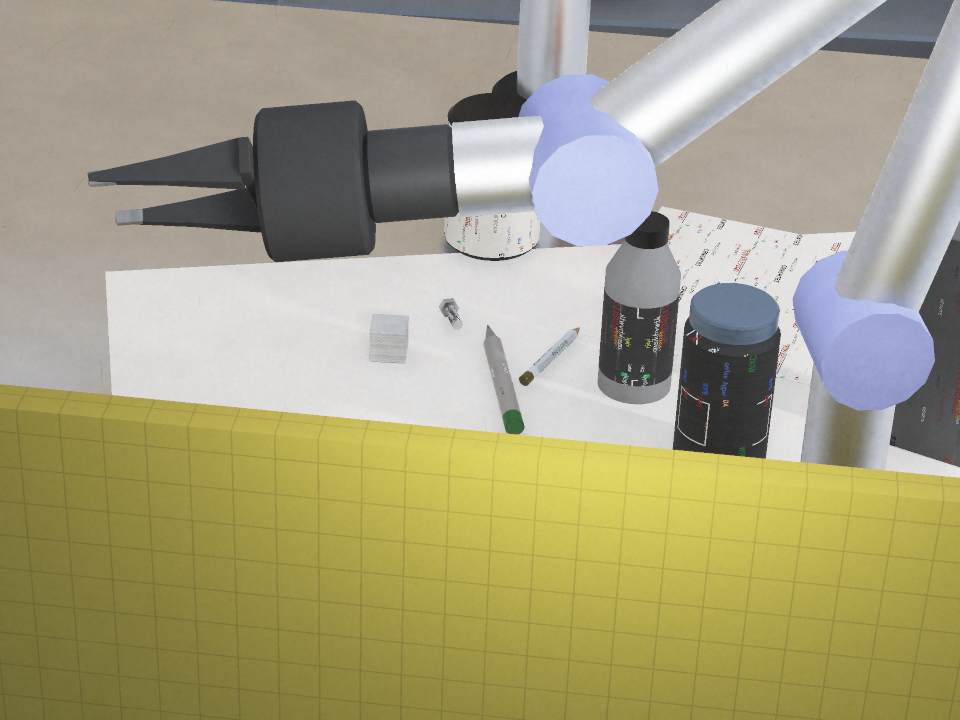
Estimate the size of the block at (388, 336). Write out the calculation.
Actual size ≈ 3.3 cm
Endpoints: (387, 362), (390, 315)
Size in the image = √((390 − 387)² + (362 − 315)²) = 47 px
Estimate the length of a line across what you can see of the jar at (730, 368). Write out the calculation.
Actual size ≈ 6.0 cm
Endpoints: (681, 364), (775, 373)
Size in the image = √((775 − 681)² + (373 − 364)²) = 94 px
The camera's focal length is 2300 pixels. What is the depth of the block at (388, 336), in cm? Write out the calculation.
Depth = focal length × actual size ÷ size in the image = 2300 × 3.3 ÷ 47 = 161.5 cm
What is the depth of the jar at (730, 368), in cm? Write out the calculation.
Depth = focal length × actual size ÷ size in the image = 2300 × 6.0 ÷ 94 = 146.8 cm
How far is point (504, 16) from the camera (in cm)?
277.7
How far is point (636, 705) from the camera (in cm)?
115.3
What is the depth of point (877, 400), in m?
1.348
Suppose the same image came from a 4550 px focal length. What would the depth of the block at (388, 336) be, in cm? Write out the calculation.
Depth = focal length × actual size ÷ size in the image = 4550 × 3.3 ÷ 47 = 319.5 cm
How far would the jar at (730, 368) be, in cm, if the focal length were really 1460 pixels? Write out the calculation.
Depth = focal length × actual size ÷ size in the image = 1460 × 6.0 ÷ 94 = 93.2 cm
